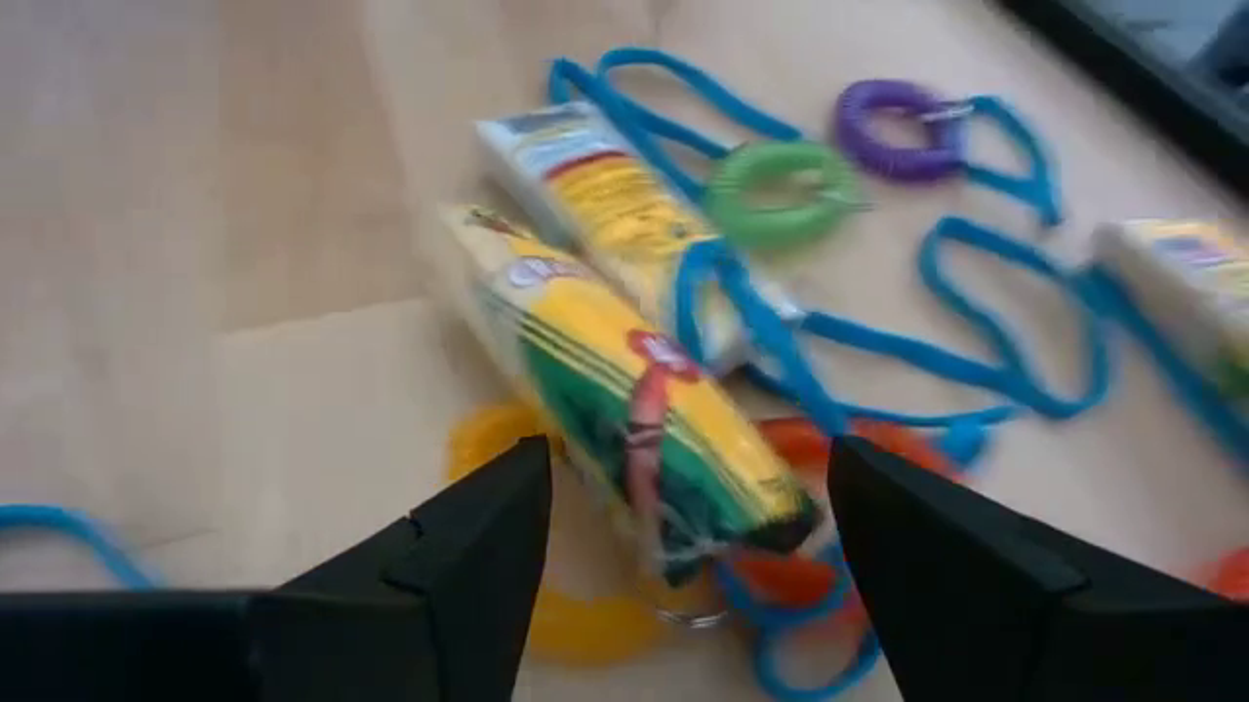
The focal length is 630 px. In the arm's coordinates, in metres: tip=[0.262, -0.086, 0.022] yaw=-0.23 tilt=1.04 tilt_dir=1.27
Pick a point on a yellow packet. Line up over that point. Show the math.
Yellow packet: at (635, 439)
Spot straight below the gripper: (688, 461)
Error right in the image ~ -0.010 m
Error up in the image ~ -0.001 m
Image right, in the arm's axes = (cos(yaw), sin(yaw)) = (cos(-0.23), sin(-0.23)) = (0.974, -0.228)
Image up, in the arm's axes = (-sin(yaw), cos(yaw)) = (0.228, 0.974)
Move = error right * image right + error up * image up = -0.010 * (0.974, -0.228) + (-0.001) * (0.228, 0.974) = (-0.010, 0.001) m
New position = tip + move = (0.262, -0.086) + (-0.010, 0.001) = (0.252, -0.085) m
Length of the move = sqrt((-0.010)**2 + 0.001**2) = 0.010 m
Lined up to begin with (within 0.02 m)? 0.010 < 0.02, so yes
